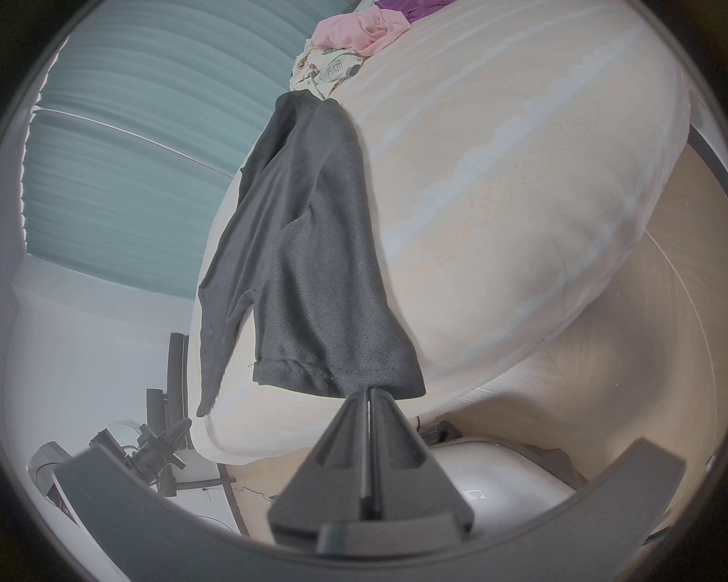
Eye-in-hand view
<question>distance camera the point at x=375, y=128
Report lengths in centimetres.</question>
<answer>Around 14 centimetres.</answer>
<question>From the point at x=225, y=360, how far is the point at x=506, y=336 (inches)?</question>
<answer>Around 12 inches.</answer>
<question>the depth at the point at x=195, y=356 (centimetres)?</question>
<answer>Around 49 centimetres.</answer>
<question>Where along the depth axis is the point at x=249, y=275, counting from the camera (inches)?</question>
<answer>Around 8 inches.</answer>
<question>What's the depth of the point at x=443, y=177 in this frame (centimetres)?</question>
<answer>Around 9 centimetres.</answer>
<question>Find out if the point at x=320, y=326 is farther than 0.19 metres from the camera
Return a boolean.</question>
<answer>False</answer>
